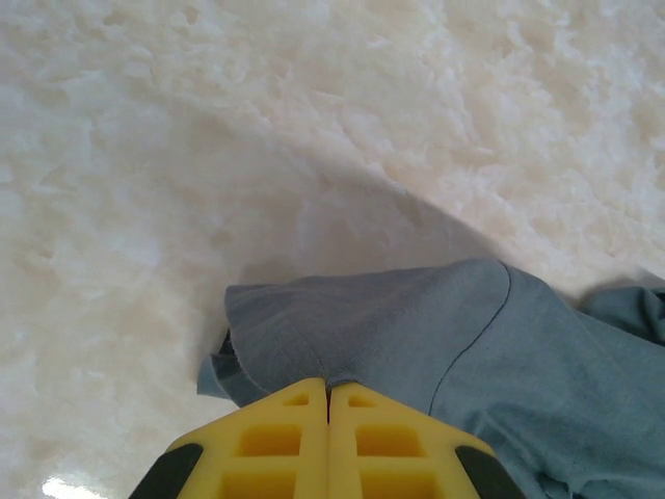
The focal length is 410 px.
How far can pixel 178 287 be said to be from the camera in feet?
0.790

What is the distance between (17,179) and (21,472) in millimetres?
155

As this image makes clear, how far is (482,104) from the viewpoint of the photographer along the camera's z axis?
32.8cm

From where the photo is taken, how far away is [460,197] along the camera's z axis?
306 mm

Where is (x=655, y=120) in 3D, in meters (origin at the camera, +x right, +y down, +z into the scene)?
(0.310, -0.125, 0.381)

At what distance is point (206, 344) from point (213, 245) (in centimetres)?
5.9

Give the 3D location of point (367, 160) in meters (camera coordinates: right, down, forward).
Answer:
(0.030, -0.066, 0.291)

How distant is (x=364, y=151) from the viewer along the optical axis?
0.291m

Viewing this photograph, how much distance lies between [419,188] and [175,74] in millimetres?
183

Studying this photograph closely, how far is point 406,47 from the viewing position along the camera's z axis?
318mm

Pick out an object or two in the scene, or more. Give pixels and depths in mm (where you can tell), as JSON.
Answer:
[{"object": "t-shirt", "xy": [416, 321]}, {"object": "mottled cream table", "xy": [208, 125], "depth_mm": 264}]

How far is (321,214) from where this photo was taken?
0.898ft

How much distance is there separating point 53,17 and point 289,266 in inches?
8.36

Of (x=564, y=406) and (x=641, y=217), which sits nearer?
(x=564, y=406)

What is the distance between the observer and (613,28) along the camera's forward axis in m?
0.388

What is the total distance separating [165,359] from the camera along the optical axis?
0.232m

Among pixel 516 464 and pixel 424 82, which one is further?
pixel 424 82

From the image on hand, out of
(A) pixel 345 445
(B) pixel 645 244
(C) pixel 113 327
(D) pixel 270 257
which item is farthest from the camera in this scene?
(B) pixel 645 244
